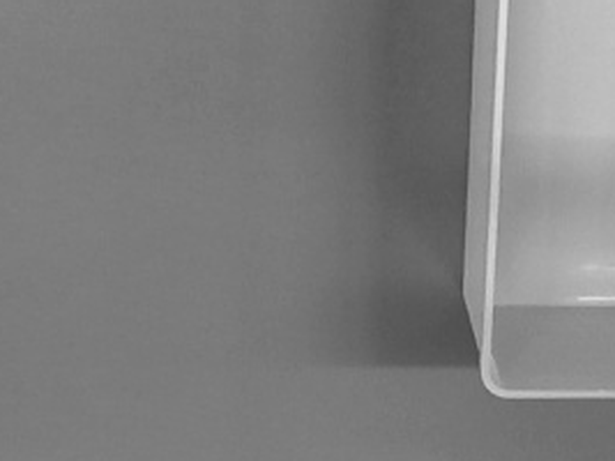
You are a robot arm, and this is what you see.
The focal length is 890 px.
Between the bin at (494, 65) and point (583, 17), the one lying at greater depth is point (583, 17).
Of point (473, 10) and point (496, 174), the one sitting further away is point (473, 10).
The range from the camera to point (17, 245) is 55.2 cm.
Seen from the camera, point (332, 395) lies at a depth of 58.6 cm.
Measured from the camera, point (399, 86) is 53.1 cm away.
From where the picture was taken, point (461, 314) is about 57.3 cm away.
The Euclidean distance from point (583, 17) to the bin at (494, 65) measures 11.9 cm.
